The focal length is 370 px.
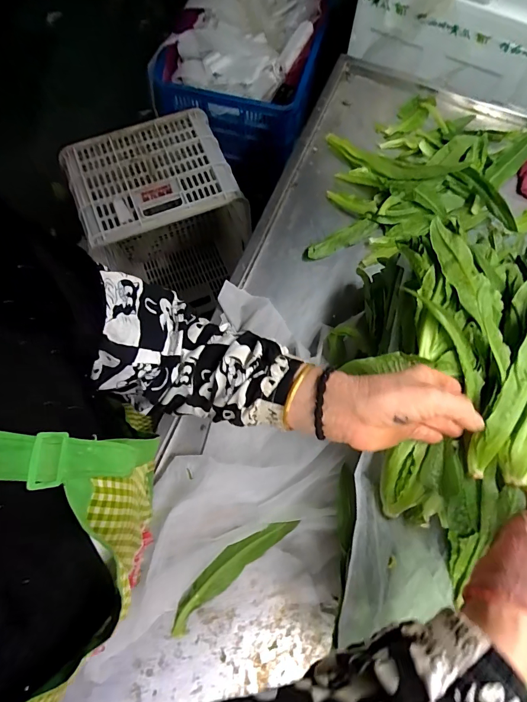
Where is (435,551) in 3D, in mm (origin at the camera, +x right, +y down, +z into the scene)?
(184, 215, 397)

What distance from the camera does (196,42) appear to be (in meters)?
1.027

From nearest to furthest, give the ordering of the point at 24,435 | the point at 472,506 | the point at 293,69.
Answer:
the point at 24,435 < the point at 472,506 < the point at 293,69

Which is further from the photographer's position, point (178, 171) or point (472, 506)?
point (178, 171)

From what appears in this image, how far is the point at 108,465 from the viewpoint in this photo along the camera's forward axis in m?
0.252

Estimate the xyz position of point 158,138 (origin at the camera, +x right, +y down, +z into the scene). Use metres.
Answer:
(-0.277, -0.564, 0.983)

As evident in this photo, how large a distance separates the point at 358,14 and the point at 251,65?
311 millimetres

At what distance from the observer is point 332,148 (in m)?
0.703

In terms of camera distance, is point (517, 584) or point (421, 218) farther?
point (421, 218)

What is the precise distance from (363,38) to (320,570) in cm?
118.8

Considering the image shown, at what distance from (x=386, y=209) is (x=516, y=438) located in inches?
17.05

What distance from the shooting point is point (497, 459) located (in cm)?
35.9

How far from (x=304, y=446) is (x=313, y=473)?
39 millimetres

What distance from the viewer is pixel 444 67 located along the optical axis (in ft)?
2.979

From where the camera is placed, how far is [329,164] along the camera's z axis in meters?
0.700

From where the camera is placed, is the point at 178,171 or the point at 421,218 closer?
the point at 421,218

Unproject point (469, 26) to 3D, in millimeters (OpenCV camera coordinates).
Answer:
(458, -724, 827)

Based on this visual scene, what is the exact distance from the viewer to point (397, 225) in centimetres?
64.0

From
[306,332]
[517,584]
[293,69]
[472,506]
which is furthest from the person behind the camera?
[293,69]

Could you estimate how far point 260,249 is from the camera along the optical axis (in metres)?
0.639

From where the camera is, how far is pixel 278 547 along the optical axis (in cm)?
50.5

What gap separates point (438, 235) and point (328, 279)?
0.218 metres

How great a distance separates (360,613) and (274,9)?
152.5 cm
